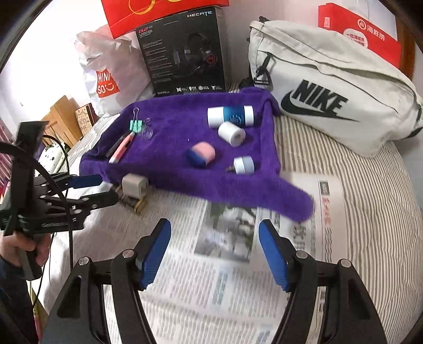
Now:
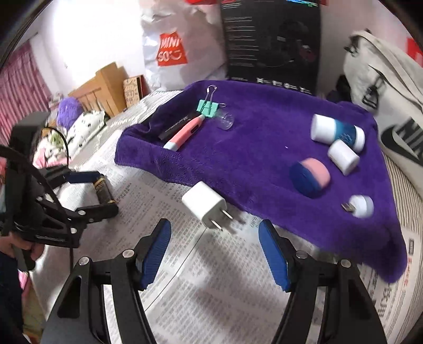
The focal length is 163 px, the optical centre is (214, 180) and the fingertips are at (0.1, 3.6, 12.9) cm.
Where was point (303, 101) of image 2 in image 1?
[208, 99]
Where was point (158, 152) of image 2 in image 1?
[105, 166]
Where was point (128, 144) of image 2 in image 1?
[86, 166]
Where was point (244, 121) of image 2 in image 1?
[161, 129]
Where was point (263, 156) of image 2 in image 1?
[172, 151]
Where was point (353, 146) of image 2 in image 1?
[244, 122]
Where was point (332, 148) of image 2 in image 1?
[219, 129]
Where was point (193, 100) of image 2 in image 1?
[126, 122]
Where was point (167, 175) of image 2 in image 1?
[113, 179]
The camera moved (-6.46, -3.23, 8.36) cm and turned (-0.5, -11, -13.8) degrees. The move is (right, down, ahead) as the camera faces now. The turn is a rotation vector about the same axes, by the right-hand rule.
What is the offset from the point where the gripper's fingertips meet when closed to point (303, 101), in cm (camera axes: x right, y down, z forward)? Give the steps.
Match in image 1: (208, 99)
Lens distortion: too large to triangulate
Estimated depth ≈ 21.6 cm
Right of the camera ≈ 14.5 cm
Down from the camera ≈ -12.9 cm
From the fingertips = (right, down, depth) − fingertips = (14.5, -12.9, 21.6) − (0.1, 3.6, 12.9) = (14.4, -16.5, 8.7) cm
Would closing now pinch that exact spot? no
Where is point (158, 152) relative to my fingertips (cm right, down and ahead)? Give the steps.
Match in image 1: (105, 166)
Lens distortion: too large to triangulate
Estimated depth ≈ 16.5 cm
Right of the camera ≈ -6.1 cm
Down from the camera ≈ -3.0 cm
From the fingertips = (right, down, depth) − fingertips = (-6.1, -3.0, 16.5) − (0.1, 3.6, 12.9) = (-6.2, -6.6, 3.6) cm
Would closing now pinch that exact spot? no
